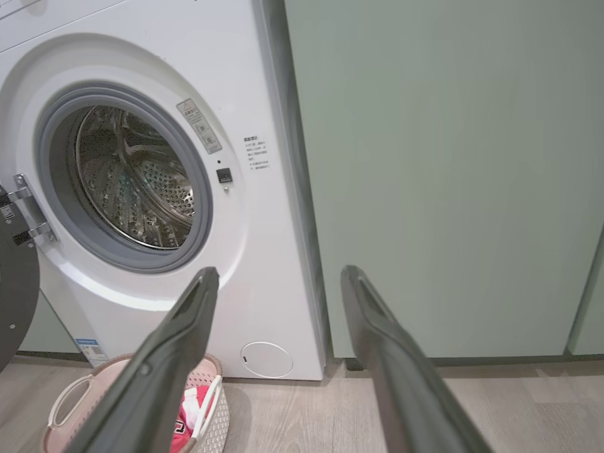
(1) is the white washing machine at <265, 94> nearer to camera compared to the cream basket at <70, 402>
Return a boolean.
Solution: True
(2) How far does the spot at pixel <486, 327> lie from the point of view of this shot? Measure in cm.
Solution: Roughly 55.7 centimeters.
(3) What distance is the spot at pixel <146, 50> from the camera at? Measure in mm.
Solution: Somewhere near 417 millimeters.
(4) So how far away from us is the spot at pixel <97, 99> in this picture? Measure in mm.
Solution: It's 467 millimeters away.
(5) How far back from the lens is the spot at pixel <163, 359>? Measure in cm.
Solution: Approximately 6.8 centimeters.
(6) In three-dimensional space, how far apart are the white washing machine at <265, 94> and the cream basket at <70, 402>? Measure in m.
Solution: The distance is about 0.654 meters.
